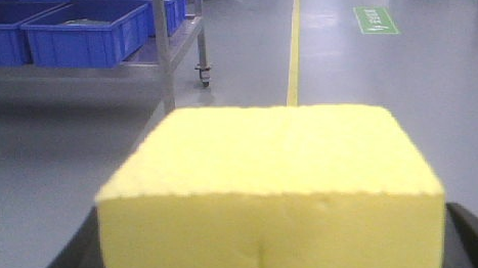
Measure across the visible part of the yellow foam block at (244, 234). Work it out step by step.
True span ≈ 5.4 cm
Opposite edges: (99, 234), (443, 234)
Span in pixels = 443 - 99 = 344 px
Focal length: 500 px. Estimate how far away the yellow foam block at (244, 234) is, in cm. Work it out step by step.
Depth = focal length * true span / span in pixels = 500 * 5.4 / 344 = 7.8 cm
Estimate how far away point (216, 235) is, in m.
0.077
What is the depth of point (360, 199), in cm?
7.6
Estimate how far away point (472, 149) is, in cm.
207.0
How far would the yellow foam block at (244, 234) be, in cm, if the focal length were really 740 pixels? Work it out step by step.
Depth = focal length * true span / span in pixels = 740 * 5.4 / 344 = 11.6 cm
